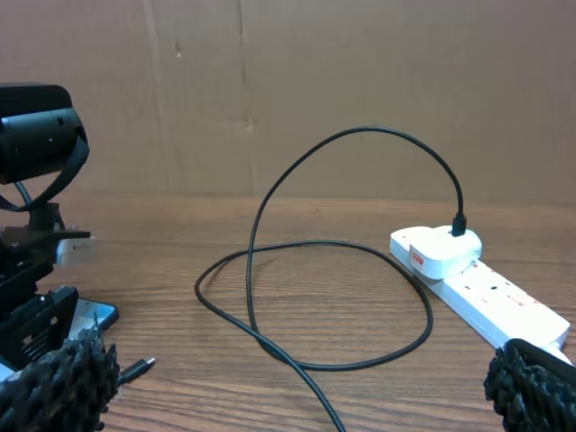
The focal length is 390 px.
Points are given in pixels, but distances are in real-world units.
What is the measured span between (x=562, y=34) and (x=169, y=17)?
21.16 inches

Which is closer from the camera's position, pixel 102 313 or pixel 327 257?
pixel 102 313

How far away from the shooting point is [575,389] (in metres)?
0.067

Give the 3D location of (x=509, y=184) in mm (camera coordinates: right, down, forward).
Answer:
(342, -49, 578)

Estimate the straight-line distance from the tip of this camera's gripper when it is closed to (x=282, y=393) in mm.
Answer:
231

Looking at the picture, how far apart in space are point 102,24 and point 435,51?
484mm

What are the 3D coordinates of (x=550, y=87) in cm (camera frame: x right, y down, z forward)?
(36.3, -17.9, 51.2)

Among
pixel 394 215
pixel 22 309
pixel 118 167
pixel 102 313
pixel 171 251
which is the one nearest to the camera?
pixel 22 309

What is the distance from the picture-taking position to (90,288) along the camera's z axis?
442 mm

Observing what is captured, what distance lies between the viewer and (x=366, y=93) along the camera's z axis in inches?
22.07

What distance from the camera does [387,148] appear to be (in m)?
0.589

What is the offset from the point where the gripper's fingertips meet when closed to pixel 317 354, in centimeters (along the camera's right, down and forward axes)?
(2.0, 8.5, 24.0)

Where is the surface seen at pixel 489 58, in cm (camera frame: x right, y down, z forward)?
(27.5, -21.6, 51.3)

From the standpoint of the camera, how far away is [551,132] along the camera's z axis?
0.536 m

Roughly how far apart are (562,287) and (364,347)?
0.772ft

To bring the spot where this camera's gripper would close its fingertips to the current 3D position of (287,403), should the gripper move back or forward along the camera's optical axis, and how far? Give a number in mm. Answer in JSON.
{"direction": "forward", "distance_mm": 198}

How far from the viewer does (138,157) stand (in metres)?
0.669

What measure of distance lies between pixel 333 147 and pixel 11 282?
1.462 feet

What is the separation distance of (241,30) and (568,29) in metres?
0.438

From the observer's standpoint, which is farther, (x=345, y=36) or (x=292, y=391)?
(x=345, y=36)

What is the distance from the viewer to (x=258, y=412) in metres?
0.288

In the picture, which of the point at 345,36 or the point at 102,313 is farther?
the point at 345,36

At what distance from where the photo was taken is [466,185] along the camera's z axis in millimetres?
591

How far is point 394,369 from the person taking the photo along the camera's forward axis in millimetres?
314

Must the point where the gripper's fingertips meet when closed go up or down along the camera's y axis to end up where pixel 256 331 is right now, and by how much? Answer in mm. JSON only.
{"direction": "down", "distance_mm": 66}

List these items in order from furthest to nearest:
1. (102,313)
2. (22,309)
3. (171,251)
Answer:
(171,251) → (102,313) → (22,309)

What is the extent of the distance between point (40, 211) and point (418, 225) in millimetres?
436
